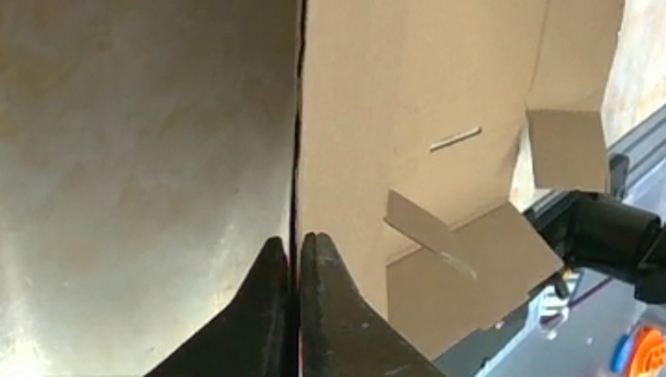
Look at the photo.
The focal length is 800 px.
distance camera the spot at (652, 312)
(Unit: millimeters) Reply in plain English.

From the viewpoint of this photo, the spot at (652, 312) is 1009 mm away.

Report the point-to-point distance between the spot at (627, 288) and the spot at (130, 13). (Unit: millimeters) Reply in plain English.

The actual distance between the spot at (627, 288) and the spot at (130, 13) is close to 768 mm.

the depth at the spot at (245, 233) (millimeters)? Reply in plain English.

Measured from the camera, the spot at (245, 233) is 364 mm away.

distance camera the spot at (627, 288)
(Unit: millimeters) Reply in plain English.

Looking through the camera, the spot at (627, 288) is about 908 mm away.

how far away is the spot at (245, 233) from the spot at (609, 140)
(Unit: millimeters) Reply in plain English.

The actual distance between the spot at (609, 140) and the spot at (245, 233) is close to 474 mm.

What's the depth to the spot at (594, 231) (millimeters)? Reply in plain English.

In this image, the depth of the spot at (594, 231) is roughly 661 mm.

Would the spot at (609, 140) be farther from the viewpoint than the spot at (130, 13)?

yes

